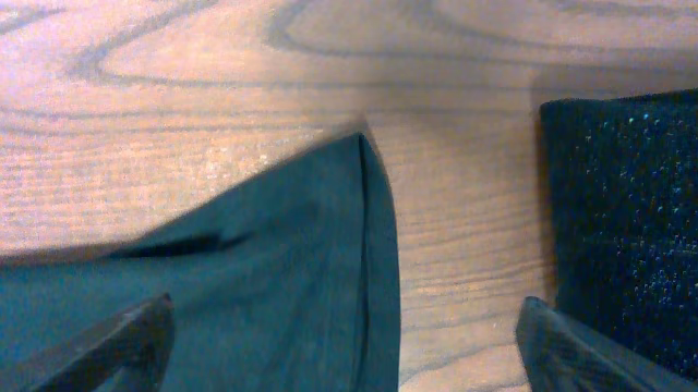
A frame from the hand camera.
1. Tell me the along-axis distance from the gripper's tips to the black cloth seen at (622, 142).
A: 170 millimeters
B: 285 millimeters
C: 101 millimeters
C
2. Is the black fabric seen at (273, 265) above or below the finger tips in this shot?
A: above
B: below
A
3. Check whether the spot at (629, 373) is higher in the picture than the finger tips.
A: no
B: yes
A
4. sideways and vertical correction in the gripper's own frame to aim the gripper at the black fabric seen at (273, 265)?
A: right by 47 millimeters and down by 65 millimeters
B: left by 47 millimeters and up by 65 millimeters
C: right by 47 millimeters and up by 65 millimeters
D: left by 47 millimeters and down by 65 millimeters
D
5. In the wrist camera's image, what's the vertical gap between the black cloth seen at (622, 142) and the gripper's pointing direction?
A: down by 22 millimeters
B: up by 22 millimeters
B
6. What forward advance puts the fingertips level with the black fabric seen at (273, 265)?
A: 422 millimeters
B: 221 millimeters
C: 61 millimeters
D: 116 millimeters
D
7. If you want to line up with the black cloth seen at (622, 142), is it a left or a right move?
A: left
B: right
B
